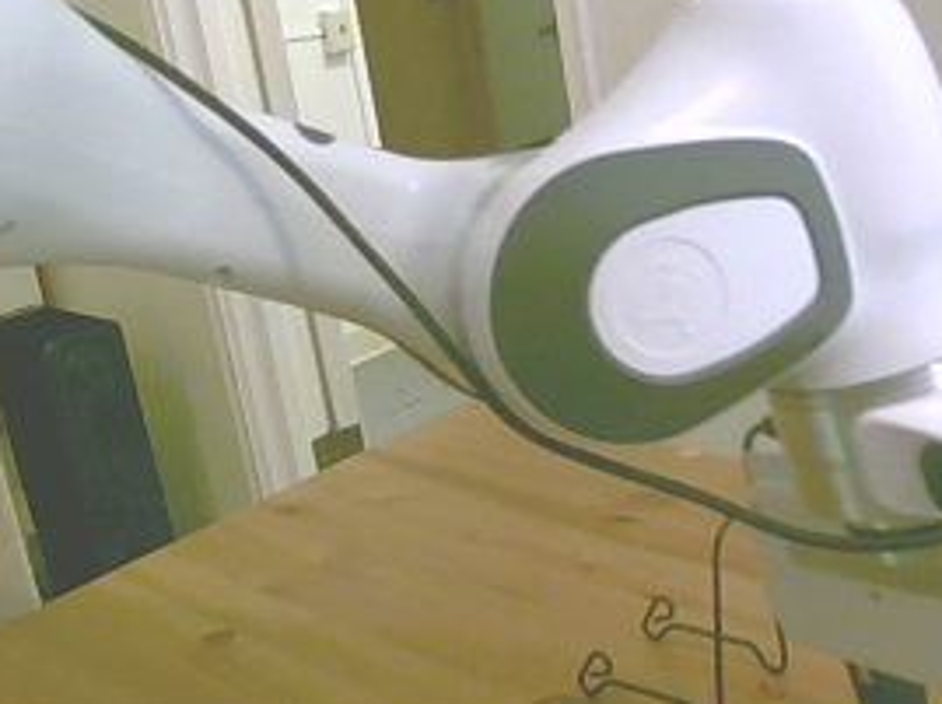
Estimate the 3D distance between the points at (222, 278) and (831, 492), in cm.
21.6
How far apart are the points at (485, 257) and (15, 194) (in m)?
0.126
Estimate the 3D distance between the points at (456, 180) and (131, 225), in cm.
11.0
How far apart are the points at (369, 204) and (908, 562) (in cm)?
22.6
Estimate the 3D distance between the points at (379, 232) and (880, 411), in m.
0.184
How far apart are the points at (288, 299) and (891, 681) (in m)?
0.264
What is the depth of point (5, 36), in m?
0.347
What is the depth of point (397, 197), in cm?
48.5
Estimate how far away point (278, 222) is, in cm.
46.2
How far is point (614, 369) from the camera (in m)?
0.382
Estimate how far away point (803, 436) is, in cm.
45.2
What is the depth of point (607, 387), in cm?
38.4
